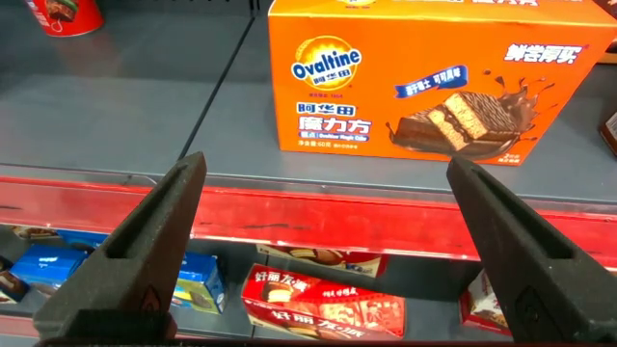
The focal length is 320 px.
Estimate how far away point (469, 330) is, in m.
0.54
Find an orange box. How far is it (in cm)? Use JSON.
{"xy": [423, 78], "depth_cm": 18.4}
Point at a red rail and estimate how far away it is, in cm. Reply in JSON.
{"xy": [336, 208], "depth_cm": 21.3}
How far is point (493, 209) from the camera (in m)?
0.09
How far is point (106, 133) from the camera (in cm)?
25.9
